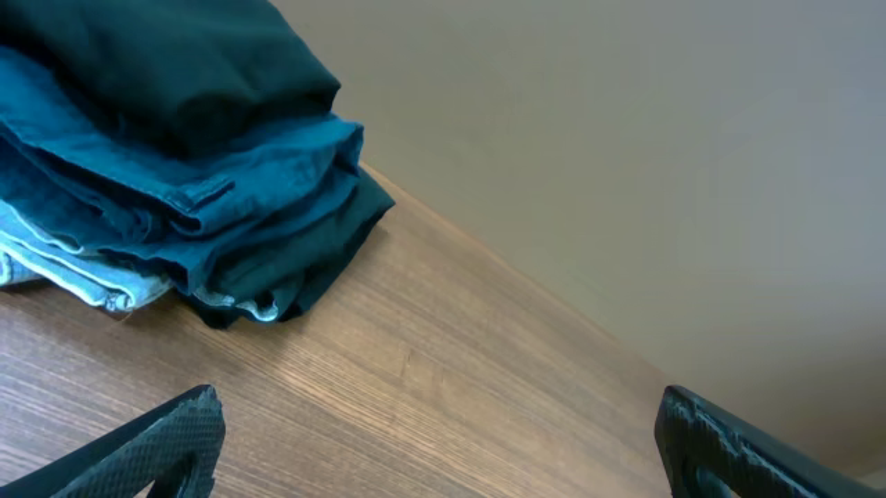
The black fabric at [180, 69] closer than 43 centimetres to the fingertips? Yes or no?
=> yes
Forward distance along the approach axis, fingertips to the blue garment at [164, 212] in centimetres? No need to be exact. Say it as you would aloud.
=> thirteen centimetres
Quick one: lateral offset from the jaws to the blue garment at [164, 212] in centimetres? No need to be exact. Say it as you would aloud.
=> left by thirteen centimetres
